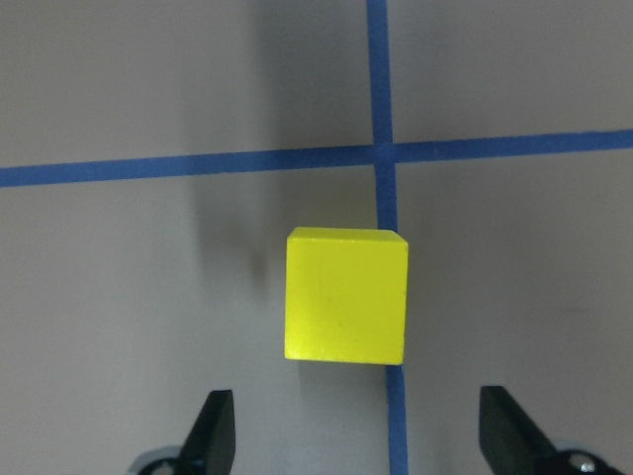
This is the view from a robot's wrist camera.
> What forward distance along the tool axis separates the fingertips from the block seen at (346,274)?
Still 0.030 meters.
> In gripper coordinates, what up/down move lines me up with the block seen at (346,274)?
Go 0.040 meters up.
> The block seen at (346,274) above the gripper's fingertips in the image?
Yes.
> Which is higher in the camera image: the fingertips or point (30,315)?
In the camera image, point (30,315) appears higher than the fingertips.
